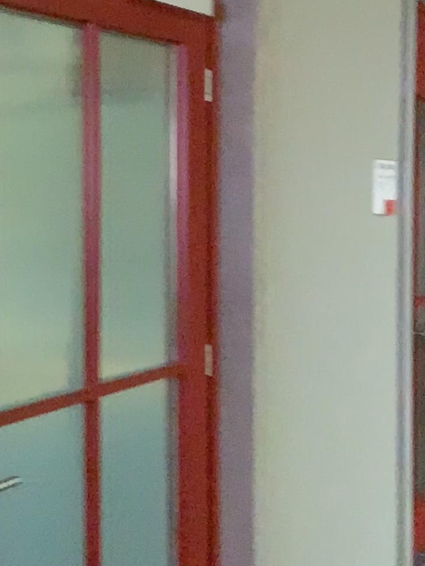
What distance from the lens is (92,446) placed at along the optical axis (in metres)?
2.23

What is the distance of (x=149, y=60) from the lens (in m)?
2.71

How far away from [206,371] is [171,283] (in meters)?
0.28

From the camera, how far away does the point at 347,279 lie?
333 centimetres

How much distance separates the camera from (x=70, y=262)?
2.15 m

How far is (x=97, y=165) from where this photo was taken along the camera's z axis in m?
2.18

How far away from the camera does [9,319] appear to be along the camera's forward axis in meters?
2.07

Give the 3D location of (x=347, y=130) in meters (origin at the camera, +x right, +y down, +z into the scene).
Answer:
(0.47, -0.53, 3.27)

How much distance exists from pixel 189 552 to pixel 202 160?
1152 mm

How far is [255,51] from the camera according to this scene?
266 centimetres

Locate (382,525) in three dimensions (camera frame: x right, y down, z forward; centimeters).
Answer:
(65, 93, 370)

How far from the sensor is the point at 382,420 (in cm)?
362

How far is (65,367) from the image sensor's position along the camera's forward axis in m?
2.16

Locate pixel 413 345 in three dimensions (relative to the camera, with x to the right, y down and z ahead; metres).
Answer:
(0.86, 0.27, 4.08)
